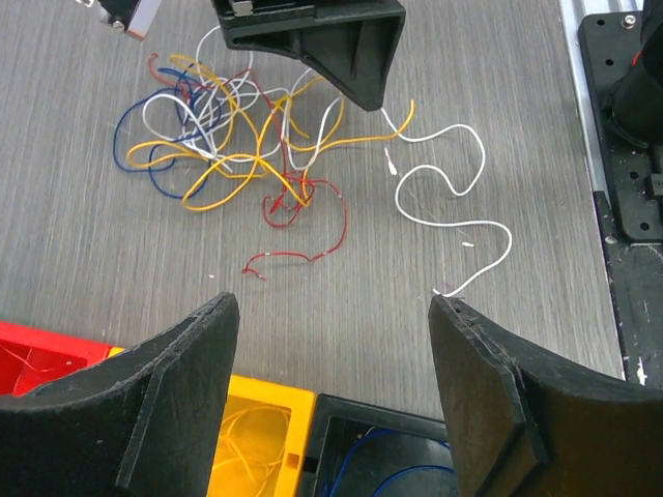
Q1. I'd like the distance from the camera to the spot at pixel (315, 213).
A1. 353 mm.

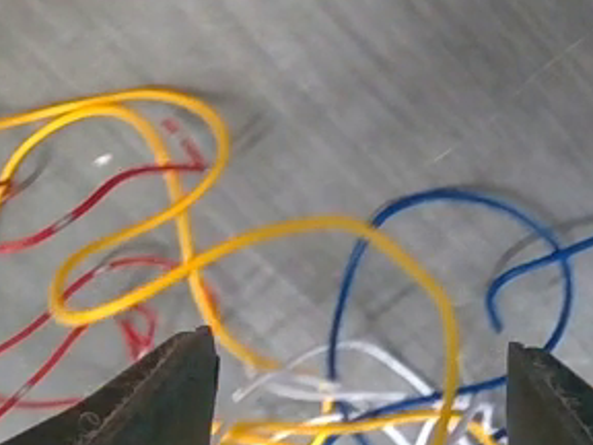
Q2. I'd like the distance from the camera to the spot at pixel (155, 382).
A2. 120 mm.

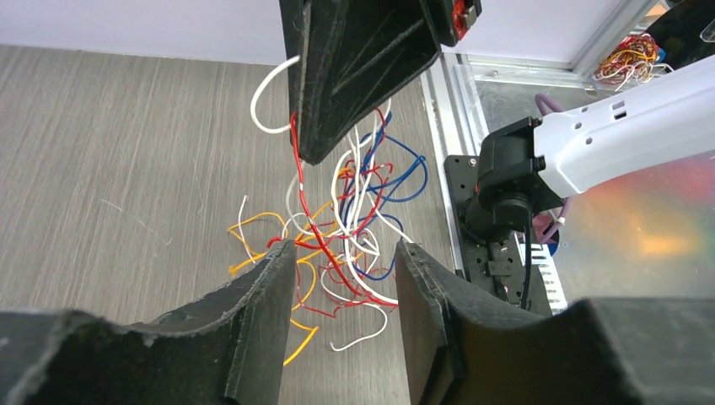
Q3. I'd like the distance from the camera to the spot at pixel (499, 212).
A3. 346 mm.

